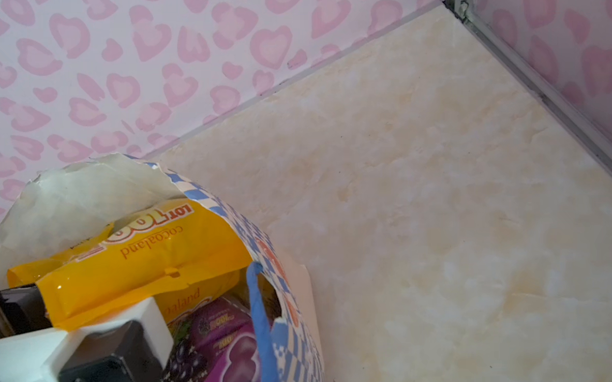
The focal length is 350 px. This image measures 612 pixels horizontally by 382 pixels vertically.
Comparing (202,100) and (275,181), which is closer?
(275,181)

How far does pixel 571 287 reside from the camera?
365 millimetres

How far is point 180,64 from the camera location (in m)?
0.575

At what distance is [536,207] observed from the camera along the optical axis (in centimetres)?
41.0

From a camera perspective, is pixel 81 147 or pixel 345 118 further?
pixel 81 147

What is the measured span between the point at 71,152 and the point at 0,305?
575mm

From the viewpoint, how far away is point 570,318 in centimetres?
35.2

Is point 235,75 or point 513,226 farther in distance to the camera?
point 235,75

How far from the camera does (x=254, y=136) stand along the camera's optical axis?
58.7 centimetres

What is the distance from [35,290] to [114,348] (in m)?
0.087

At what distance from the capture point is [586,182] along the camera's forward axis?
41.0cm

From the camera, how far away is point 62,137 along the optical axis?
596 millimetres

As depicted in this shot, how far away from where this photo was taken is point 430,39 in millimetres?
577

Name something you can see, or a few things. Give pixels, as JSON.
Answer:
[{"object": "blue cord handle", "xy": [262, 325]}]

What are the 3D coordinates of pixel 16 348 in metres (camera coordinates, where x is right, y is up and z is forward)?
(-0.141, -0.072, 0.142)

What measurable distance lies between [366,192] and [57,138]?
22.59 inches

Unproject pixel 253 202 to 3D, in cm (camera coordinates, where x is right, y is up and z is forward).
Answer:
(-8.3, -1.7, 51.7)

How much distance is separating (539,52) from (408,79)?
0.163m
